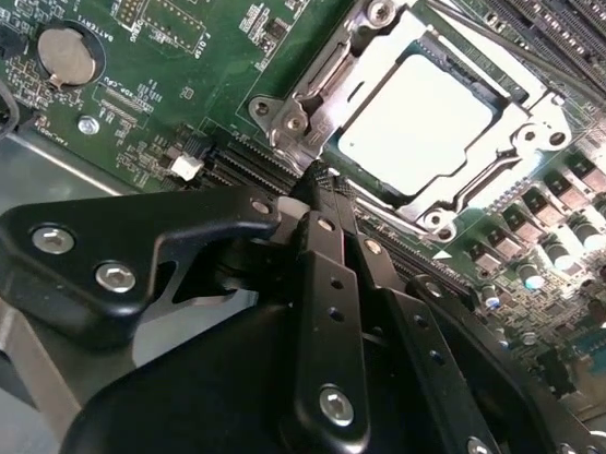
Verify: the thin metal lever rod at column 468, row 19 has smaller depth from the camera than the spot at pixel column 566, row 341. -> Yes.
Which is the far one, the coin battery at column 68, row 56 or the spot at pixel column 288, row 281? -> The coin battery at column 68, row 56.
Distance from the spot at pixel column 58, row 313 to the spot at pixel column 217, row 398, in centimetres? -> 2.8 cm.
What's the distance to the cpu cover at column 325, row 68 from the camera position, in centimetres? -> 14.3 cm.
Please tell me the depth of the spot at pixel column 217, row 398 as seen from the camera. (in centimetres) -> 6.3 cm.
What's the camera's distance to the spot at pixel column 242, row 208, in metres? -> 0.107 m.
